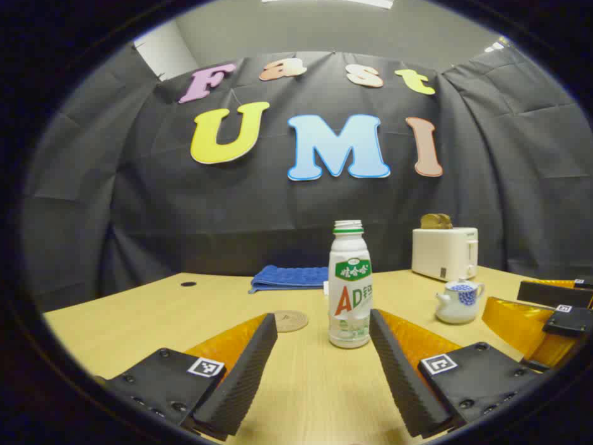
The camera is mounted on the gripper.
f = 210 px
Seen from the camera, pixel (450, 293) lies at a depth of 0.248 meters.
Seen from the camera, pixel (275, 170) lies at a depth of 0.710 meters.
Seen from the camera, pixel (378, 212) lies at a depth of 0.675 meters.
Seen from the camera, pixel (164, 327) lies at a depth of 0.291 meters.
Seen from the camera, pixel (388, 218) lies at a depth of 0.671 meters.
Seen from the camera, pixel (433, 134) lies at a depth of 0.671 meters.
